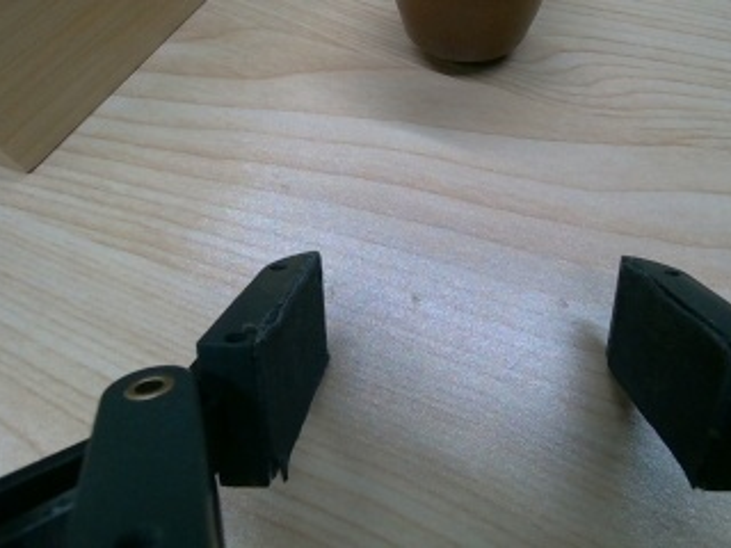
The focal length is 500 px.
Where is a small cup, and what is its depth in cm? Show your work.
Position in the image: (467, 30)
Edges: (407, 30), (526, 30)
Size in the image = 526 - 407 = 119 px
Physical size: about 3.4 cm
Depth = focal length * physical size / size in the image = 500 * 3.4 / 119 = 14.3 cm
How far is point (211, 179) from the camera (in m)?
0.13
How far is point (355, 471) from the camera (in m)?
0.10
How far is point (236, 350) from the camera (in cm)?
6.0
